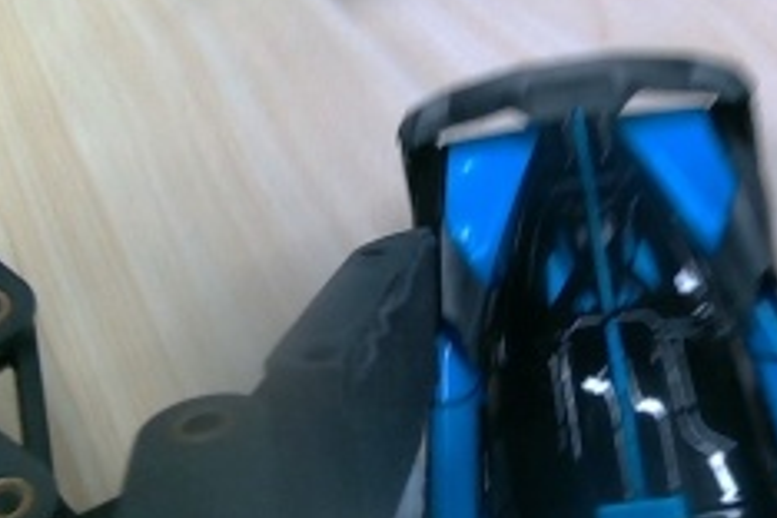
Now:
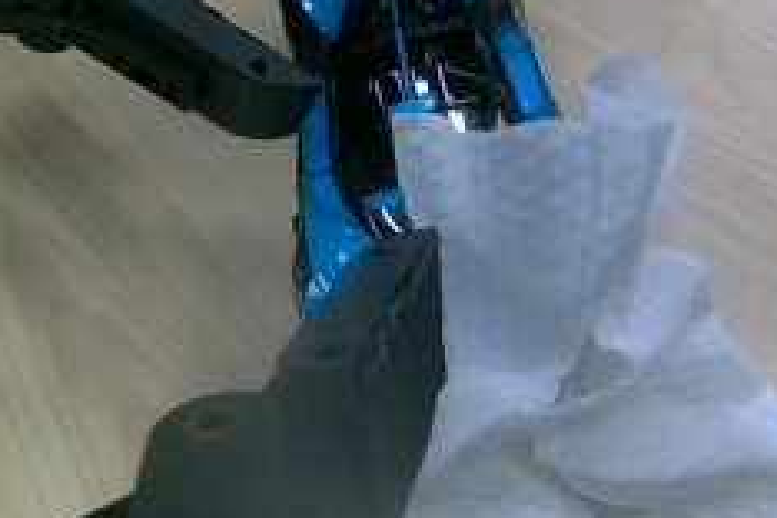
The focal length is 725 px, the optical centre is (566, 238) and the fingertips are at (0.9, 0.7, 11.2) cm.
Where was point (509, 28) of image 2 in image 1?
[768, 307]
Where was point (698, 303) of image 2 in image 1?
out of view
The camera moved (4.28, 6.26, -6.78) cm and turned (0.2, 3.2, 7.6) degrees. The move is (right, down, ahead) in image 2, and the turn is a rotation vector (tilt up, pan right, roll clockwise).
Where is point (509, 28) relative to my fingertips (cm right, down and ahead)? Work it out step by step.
Same point in image 1: (768, 307)
Lens distortion: small
Without the rotation = (768, 307) rotated by (-0.2, -3.2, -7.6) degrees = (733, 284)
Disparity in y = 284 - 28 = 256 px
Pixels from centre = 284 - 238 = 46 px
Depth = (focal length * move down - pixels from centre * move ahead) / disparity = (725 * 6.26 - 46 * (-6.78)) / 256 = (4538.5 - (-311.88)) / 256 = 4850.38 / 256 = 18.9 cm
Right of the camera = (x - centre x) * depth / focal length = (509 - 566) * 18.9 / 725 = -1.5 cm
Down from the camera = (y - centre y) * depth / focal length = (28 - 238) * 18.9 / 725 = -5.5 cm
Offset = (right, down, depth) - fingertips = (-1.5, -5.5, 18.9) - (0.9, 0.7, 11.2) = (-2.4, -6.2, 7.7) cm
Is that point where the fingertips would close? no
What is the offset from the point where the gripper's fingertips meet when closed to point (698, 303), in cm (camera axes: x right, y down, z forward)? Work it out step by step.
Same point in image 1: out of view, so can't triangulate
Depth by eye ≈ 15.2 cm
Right of the camera = (x - centre x) * depth / focal length = (698 - 566) * 15.2 / 725 = 2.8 cm
Down from the camera = (y - centre y) * depth / focal length = (303 - 238) * 15.2 / 725 = 1.4 cm
Offset = (right, down, depth) - fingertips = (2.8, 1.4, 15.2) - (0.9, 0.7, 11.2) = (1.9, 0.7, 4.0) cm
Is that point where the fingertips would close? no
